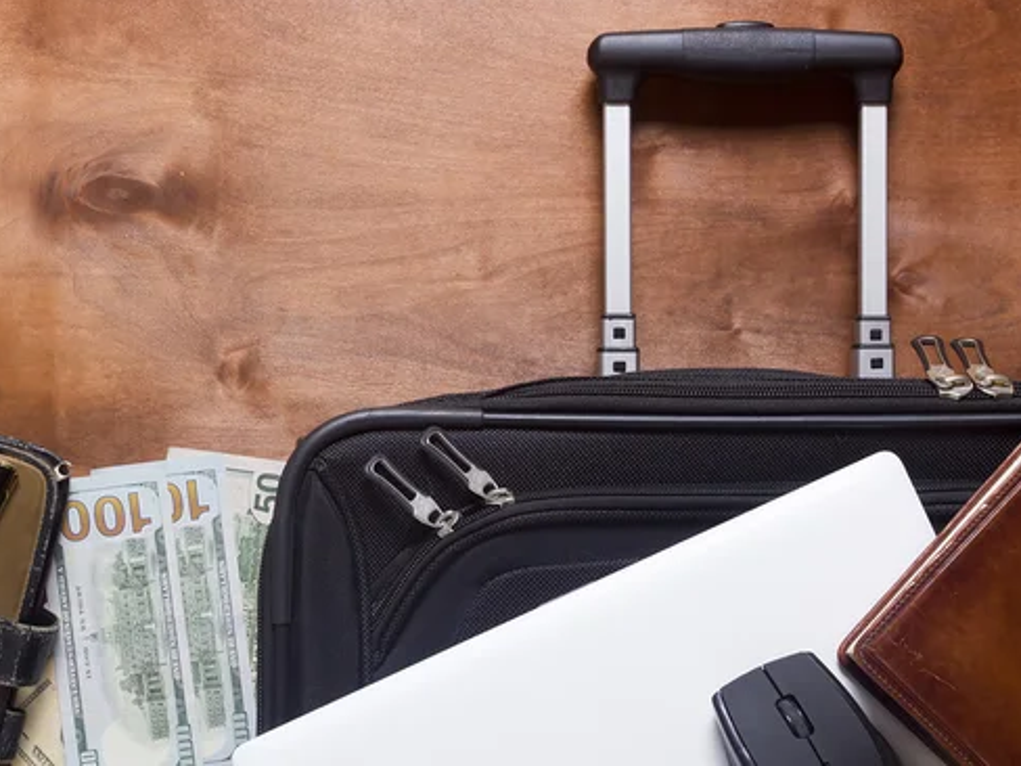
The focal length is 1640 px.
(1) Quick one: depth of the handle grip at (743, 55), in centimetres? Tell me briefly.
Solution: The camera sees the handle grip at (743, 55) at a depth of 74.7 cm.
